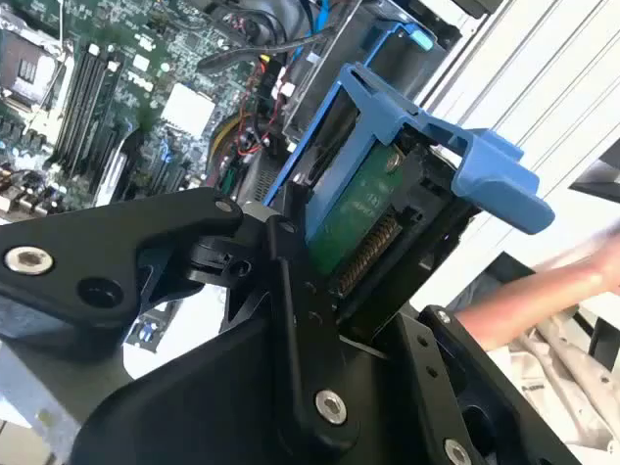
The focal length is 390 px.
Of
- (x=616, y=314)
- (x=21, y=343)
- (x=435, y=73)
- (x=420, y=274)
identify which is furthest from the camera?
(x=616, y=314)

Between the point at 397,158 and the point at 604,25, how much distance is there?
438mm

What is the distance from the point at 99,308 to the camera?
0.06m

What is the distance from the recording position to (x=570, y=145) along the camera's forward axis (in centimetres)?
45.1

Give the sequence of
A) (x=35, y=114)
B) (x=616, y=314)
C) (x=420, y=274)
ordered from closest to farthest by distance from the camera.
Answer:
(x=420, y=274)
(x=35, y=114)
(x=616, y=314)

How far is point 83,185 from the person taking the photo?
1.475ft

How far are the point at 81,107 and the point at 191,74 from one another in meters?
0.12

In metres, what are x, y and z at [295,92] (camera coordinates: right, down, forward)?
(-0.013, -0.128, 0.352)

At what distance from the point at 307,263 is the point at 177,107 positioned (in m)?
0.37

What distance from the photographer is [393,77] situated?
0.33m

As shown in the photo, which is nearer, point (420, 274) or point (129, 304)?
point (129, 304)

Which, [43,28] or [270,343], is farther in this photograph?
[43,28]

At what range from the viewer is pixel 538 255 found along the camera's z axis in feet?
2.12

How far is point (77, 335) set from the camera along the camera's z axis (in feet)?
0.20

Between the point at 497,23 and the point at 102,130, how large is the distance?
1.412 ft

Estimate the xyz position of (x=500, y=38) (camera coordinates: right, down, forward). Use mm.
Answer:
(196, -199, 395)

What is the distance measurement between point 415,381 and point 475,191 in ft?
0.14

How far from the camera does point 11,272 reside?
0.06 m

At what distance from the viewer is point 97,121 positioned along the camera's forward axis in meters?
0.41

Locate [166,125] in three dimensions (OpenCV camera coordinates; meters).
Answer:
(-0.158, -0.117, 0.424)

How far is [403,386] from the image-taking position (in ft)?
0.29

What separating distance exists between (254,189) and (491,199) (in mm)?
267
